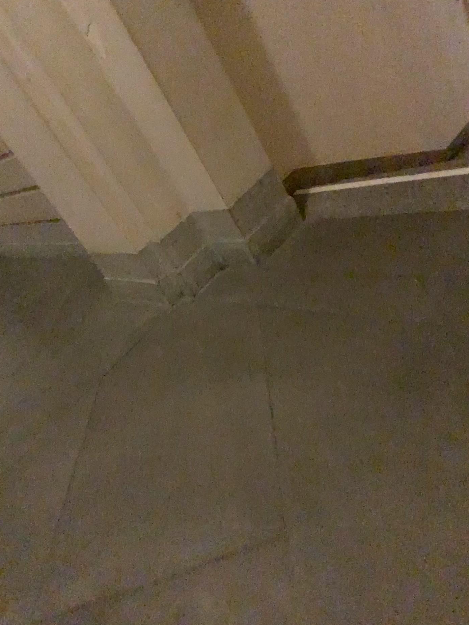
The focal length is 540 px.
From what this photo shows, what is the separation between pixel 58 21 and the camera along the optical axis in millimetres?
2177

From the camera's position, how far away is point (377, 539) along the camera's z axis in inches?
49.1

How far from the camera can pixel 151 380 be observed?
230 centimetres

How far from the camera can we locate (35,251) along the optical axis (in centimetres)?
483

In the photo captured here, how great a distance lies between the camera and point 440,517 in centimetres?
122

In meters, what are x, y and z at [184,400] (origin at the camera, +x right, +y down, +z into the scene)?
(-0.19, 0.34, 2.06)

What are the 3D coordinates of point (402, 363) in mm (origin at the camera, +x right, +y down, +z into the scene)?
(514, 154, 1649)

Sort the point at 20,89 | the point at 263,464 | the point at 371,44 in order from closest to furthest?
the point at 263,464 → the point at 20,89 → the point at 371,44

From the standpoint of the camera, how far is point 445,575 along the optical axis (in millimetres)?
1117

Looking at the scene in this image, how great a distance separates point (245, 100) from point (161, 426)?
1871mm

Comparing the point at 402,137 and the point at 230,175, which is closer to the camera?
the point at 230,175

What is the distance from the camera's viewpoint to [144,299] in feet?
9.97

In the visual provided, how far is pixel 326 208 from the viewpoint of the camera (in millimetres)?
2766

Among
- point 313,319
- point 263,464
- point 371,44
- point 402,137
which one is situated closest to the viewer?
point 263,464

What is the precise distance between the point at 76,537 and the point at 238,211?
1.55 m

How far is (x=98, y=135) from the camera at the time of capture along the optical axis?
7.81ft

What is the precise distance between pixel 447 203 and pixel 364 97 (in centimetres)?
160

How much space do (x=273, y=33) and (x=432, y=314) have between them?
206cm

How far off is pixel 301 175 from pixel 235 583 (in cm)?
241

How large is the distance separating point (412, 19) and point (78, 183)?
2826 millimetres

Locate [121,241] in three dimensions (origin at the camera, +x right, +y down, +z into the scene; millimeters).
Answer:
(-562, -354, 2663)

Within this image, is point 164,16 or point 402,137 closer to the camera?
point 164,16
